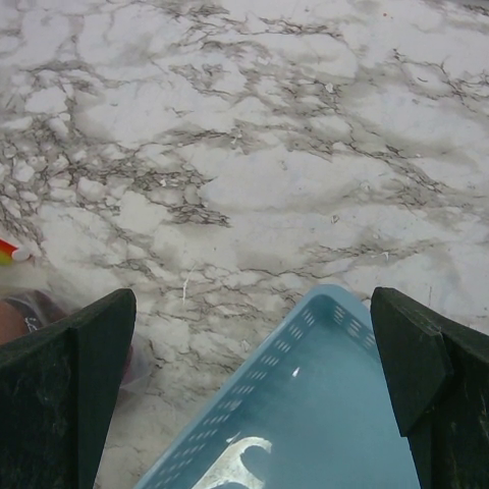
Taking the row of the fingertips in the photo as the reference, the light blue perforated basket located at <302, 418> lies below it.
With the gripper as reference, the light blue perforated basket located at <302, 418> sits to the right.
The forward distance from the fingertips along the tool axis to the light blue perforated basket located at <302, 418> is 0.8 inches.
